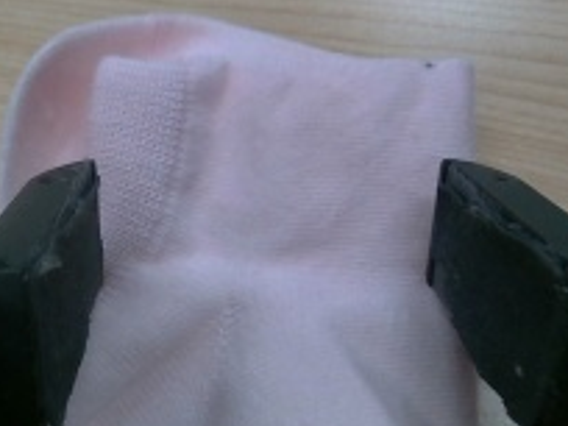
foreground pick, the point at (524, 26) vs the point at (360, 382): point at (360, 382)
the pale pink sock at (285, 243) depth estimate (centimetres): 10.0
sensor-to-point at (201, 332) distance (centimetres): 9.3
the point at (129, 43) depth from viewpoint (centimetres): 11.6
